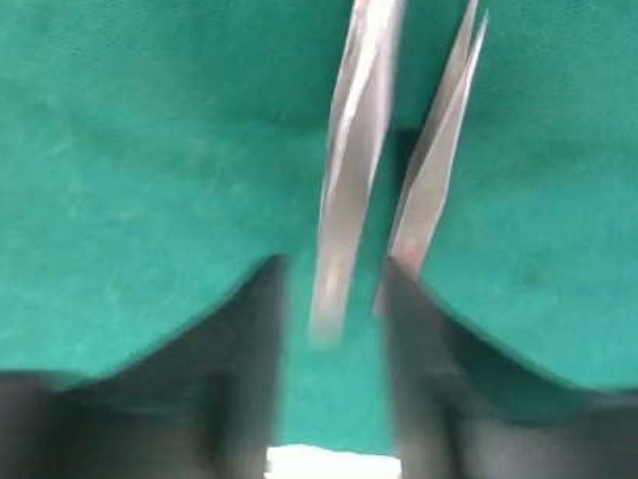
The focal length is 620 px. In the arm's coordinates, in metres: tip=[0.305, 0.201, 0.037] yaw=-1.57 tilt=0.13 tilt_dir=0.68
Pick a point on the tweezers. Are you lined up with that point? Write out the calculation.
Tweezers: at (364, 87)
Going straight down, the gripper lands at: (339, 203)
Gap right in the picture ≈ 0.006 m
Gap up in the picture ≈ 0.042 m
Picture right, in the arm's axes = (cos(yaw), sin(yaw)) = (cos(-1.57), sin(-1.57)) = (0.001, -1.000)
Picture up, in the arm's axes = (-sin(yaw), cos(yaw)) = (1.000, 0.001)
Move = gap right · picture right + gap up · picture up = 0.006 · (0.001, -1.000) + 0.042 · (1.000, 0.001) = (0.042, -0.006) m
Target = tip + move = (0.305, 0.201) + (0.042, -0.006) = (0.347, 0.195) m
Length of the move = √(0.042² + (-0.006)²) = 0.042 m
Lined up (within 0.02 m)? 0.042 ≥ 0.02, so no
